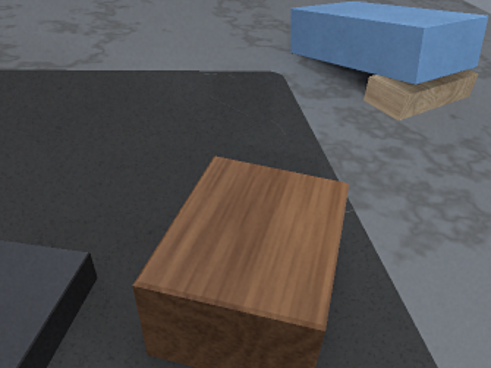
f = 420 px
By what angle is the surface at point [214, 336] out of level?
90°.

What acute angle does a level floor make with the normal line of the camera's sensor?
37°.

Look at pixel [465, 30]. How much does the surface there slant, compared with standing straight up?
11°.

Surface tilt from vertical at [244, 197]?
90°.

